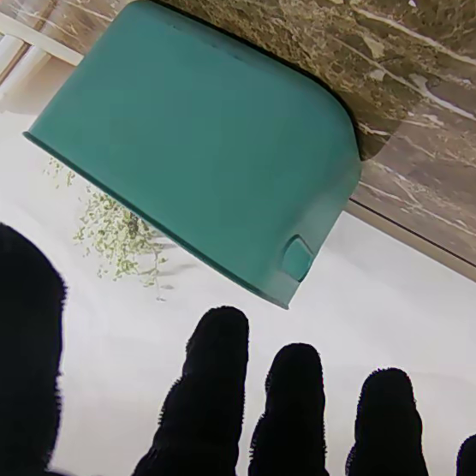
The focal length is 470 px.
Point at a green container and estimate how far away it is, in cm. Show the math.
Location: (210, 137)
Edges: (153, 225), (268, 56)
Apparent size = √((268 − 153)² + (225 − 56)²) = 204 px
Physical size ≈ 14.5 cm
Distance = focal length × physical size ÷ apparent size = 470 × 14.5 ÷ 204 = 33.4 cm
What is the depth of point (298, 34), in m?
0.29
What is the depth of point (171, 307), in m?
0.70
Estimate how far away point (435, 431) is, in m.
0.55
